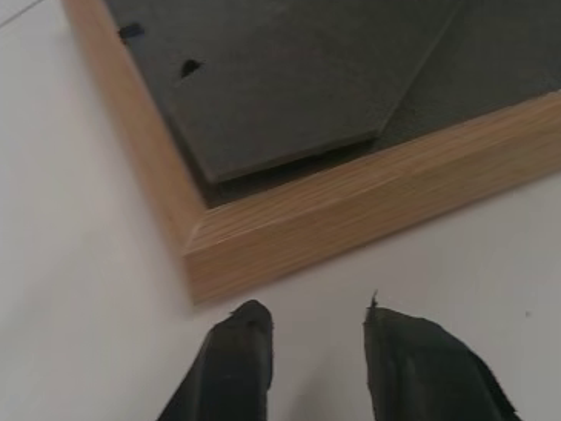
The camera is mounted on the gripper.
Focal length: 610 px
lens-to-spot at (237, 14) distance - 17.9 cm
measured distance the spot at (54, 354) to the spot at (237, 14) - 10.6 cm
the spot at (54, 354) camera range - 13.2 cm
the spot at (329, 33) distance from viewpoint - 16.8 cm
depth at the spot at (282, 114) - 14.6 cm
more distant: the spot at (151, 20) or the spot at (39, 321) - the spot at (151, 20)
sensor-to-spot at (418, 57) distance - 16.1 cm
